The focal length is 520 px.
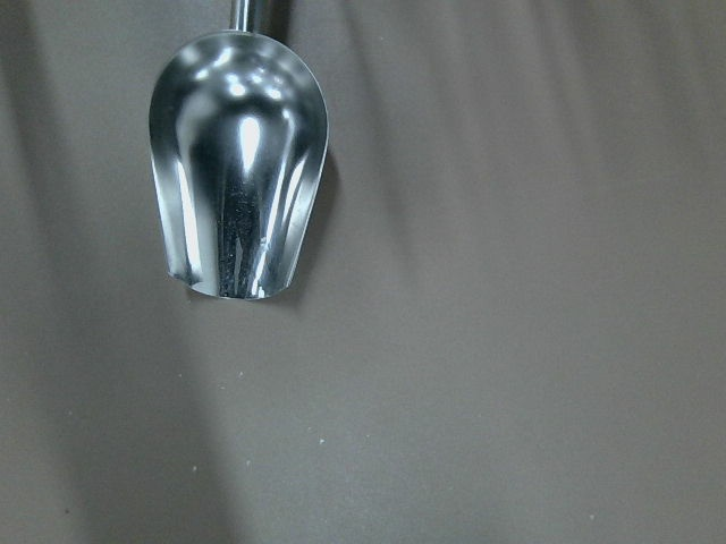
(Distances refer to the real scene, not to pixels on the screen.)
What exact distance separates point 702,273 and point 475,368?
16.8cm

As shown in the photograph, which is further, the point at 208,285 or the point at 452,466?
the point at 452,466

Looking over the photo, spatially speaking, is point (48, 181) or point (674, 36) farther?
point (674, 36)

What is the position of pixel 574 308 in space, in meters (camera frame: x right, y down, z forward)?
(0.137, 0.025, 0.342)

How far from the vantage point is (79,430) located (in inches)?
12.23

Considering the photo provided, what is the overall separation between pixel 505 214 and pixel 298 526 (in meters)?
0.234

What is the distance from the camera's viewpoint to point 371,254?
329 mm

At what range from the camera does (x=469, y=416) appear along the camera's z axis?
0.334 m

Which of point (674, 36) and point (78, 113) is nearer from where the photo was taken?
point (78, 113)

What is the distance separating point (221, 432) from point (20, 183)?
0.190m

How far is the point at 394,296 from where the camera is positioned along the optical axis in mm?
330

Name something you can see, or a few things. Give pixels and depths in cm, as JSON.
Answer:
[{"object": "metal scoop", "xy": [237, 180], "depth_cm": 29.4}]

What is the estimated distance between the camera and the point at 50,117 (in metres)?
0.310

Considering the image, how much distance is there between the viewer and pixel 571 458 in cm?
34.1

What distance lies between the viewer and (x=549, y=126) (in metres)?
0.340

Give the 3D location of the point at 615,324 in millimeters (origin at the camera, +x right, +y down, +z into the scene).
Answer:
(165, 36, 344)

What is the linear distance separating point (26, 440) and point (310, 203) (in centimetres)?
21.8

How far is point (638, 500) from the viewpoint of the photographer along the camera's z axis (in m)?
0.345
